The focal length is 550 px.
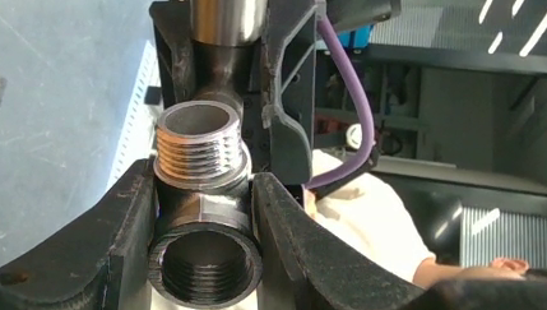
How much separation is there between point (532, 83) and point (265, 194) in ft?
15.843

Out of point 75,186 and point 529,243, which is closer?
point 75,186

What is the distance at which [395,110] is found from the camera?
4.736m

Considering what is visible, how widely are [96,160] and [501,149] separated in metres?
4.243

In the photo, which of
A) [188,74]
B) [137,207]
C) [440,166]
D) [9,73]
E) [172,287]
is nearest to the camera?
[172,287]

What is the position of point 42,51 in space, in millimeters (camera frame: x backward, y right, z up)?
(-507, -225, 100)

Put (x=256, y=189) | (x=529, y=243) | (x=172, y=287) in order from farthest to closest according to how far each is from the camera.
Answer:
(x=529, y=243), (x=256, y=189), (x=172, y=287)

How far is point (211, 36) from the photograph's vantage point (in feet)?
0.644

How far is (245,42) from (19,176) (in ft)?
1.270

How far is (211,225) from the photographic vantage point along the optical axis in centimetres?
10.8

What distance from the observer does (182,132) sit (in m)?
0.124

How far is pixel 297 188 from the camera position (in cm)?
31.1

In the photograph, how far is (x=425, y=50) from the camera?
15.234 ft

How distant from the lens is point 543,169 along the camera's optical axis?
14.135 ft

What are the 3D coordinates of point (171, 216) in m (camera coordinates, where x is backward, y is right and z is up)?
(-0.100, -0.019, -0.011)

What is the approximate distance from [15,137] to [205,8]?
367 mm

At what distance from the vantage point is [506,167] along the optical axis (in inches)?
173.39

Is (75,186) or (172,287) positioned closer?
(172,287)

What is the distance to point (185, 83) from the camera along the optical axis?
7.82 inches

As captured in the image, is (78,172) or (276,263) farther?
(78,172)

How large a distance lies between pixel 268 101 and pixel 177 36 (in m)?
0.052

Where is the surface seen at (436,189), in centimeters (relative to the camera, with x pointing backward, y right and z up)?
(-436.3, 121.0, -24.9)

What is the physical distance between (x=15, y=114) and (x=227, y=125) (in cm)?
42.3
